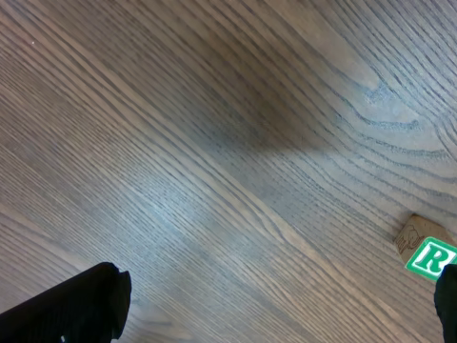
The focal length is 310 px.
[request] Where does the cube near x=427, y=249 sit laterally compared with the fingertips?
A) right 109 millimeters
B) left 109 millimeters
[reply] A) right 109 millimeters
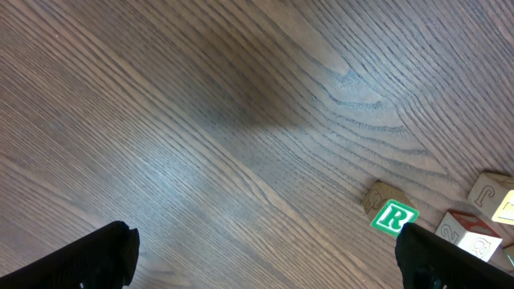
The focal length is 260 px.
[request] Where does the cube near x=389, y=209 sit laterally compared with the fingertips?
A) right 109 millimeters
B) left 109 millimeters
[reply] A) right 109 millimeters
